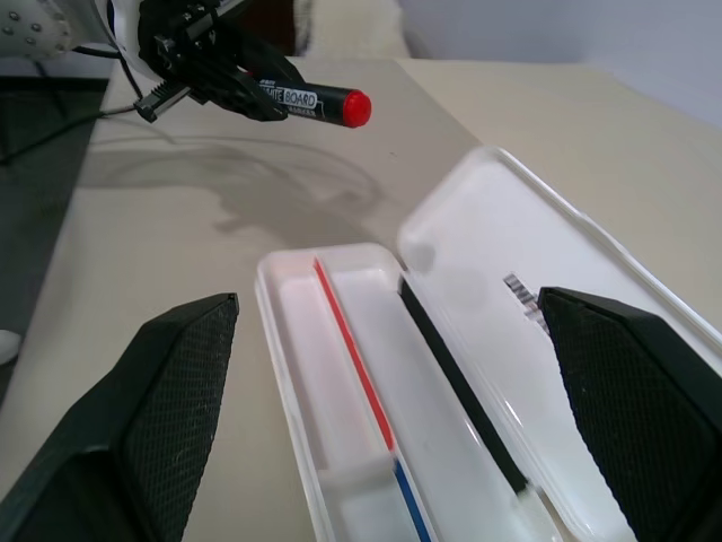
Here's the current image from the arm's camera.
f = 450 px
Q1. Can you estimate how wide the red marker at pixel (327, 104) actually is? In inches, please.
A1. 0.7 in

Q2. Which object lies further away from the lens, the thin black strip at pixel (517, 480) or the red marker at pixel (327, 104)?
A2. the red marker

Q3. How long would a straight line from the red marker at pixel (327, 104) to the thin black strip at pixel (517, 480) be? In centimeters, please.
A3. 20.3 cm

